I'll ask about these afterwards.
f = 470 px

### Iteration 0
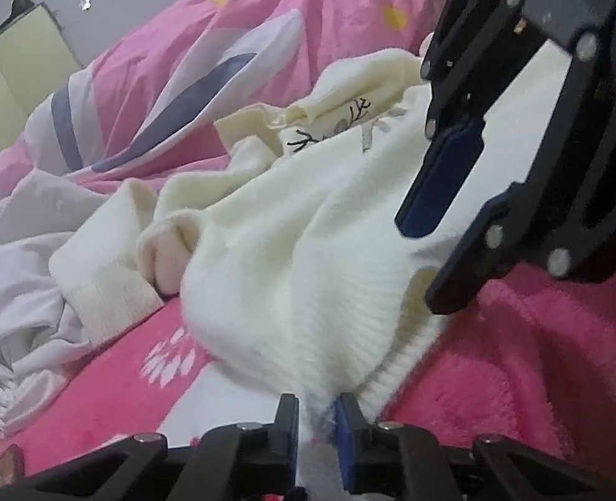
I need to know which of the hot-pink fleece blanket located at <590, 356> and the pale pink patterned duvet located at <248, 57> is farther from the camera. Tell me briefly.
The pale pink patterned duvet is farther.

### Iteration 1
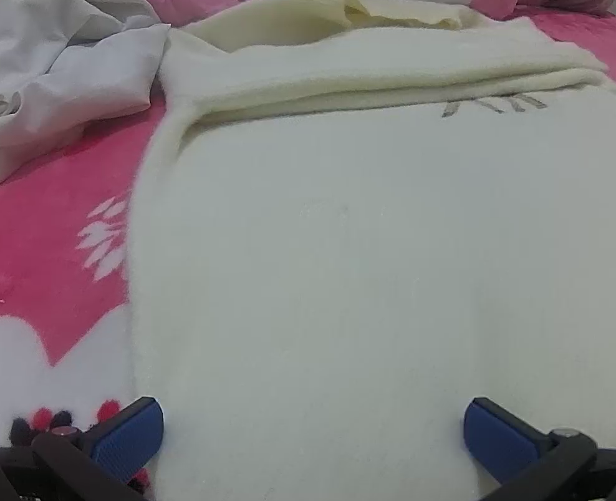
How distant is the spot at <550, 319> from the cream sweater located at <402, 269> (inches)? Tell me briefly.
About 2.7 inches.
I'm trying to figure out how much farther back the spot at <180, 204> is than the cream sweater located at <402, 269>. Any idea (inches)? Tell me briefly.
Something like 1.7 inches.
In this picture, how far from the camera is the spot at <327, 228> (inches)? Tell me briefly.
Somewhere near 8.8 inches.
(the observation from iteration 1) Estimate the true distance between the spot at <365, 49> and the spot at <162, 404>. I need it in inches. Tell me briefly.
Straight line: 13.4 inches.
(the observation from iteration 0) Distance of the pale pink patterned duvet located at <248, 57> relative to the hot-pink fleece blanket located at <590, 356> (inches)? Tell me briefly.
Roughly 21.1 inches in a straight line.
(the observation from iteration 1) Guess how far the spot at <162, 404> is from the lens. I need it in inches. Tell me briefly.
Around 6.0 inches.
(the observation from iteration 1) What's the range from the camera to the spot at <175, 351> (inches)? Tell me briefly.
Estimated at 6.7 inches.
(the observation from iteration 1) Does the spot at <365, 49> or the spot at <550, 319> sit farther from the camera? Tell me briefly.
That's the spot at <365, 49>.
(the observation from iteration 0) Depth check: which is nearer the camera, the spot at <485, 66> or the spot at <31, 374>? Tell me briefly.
I'd say the spot at <485, 66>.
